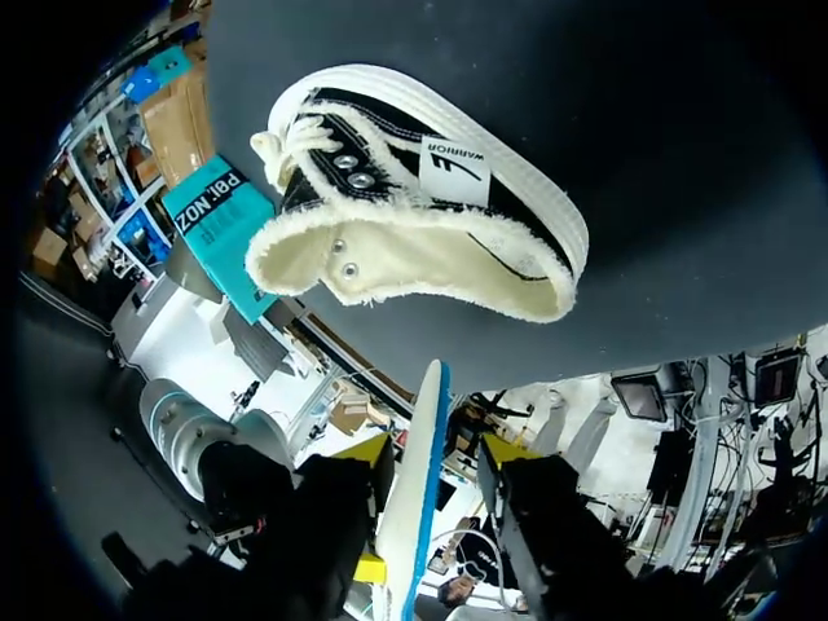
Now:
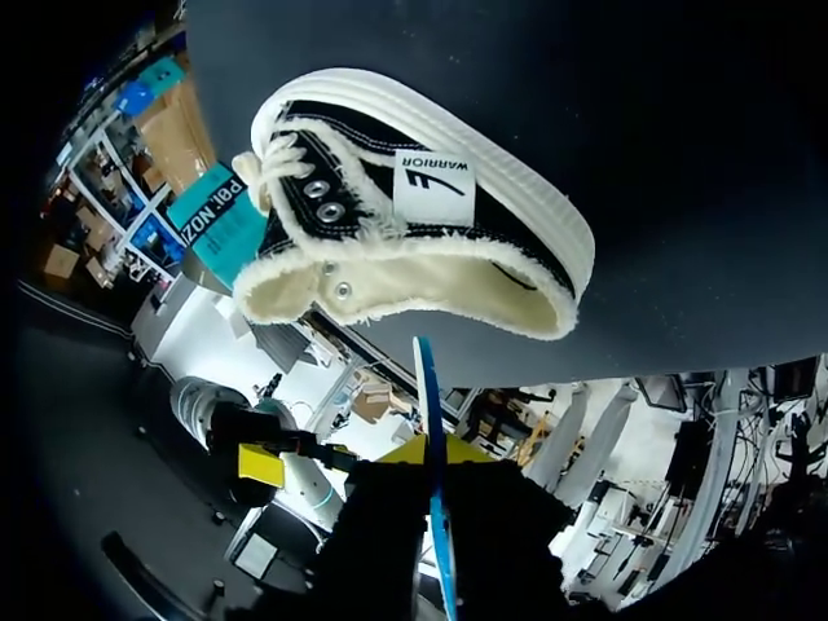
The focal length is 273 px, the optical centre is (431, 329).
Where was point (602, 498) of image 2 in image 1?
hidden
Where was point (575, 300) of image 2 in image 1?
[573, 281]
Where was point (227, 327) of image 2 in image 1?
[206, 333]
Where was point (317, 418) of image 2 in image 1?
[294, 428]
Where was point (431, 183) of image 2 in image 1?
[453, 167]
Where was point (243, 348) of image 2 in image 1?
[221, 355]
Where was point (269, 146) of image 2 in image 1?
[295, 126]
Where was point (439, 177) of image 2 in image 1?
[460, 163]
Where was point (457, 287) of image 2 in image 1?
[462, 273]
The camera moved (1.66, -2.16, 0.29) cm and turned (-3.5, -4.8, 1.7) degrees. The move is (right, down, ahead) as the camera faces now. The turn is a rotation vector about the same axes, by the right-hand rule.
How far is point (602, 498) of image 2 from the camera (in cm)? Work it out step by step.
Match in image 1: hidden, so can't triangulate
Depth by eye ≈ 301.9 cm
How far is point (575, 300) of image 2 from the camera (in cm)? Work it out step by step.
Match in image 1: (573, 281)
Lens distortion: too large to triangulate
Depth by eye ≈ 12.1 cm
